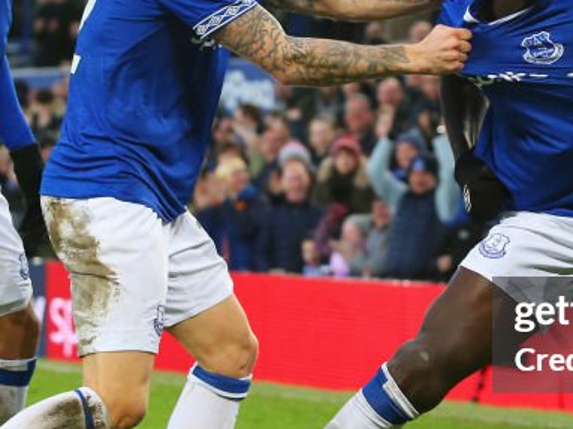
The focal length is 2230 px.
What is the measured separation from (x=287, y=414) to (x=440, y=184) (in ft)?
9.92

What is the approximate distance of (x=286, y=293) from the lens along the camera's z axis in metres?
15.3

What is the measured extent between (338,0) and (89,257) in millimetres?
1137

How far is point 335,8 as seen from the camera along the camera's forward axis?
6.87 m

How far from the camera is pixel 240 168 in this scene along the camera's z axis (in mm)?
17386

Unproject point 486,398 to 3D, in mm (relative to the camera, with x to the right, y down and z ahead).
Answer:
(1235, 1133, 13743)

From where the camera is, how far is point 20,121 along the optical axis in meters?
7.49

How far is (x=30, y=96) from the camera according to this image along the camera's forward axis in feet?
68.7

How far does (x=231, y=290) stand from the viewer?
6.95 meters

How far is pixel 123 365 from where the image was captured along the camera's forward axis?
6478 mm

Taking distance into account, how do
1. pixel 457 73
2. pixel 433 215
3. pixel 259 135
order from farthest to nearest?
pixel 259 135 > pixel 433 215 > pixel 457 73

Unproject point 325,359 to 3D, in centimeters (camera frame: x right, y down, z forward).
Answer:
(26, 96, 1484)

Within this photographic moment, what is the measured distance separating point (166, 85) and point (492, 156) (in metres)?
1.04

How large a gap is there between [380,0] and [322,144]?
10.7m

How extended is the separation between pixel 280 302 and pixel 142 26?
8920mm

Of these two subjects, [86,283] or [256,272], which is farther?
[256,272]

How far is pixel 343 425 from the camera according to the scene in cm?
650

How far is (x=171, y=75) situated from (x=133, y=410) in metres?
0.99

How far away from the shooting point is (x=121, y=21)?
6550mm

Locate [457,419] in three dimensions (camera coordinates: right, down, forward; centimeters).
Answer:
(96, 115, 1250)

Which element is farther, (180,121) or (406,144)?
(406,144)

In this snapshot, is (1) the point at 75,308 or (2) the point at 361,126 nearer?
(1) the point at 75,308

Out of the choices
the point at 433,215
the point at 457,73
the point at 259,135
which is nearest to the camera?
the point at 457,73
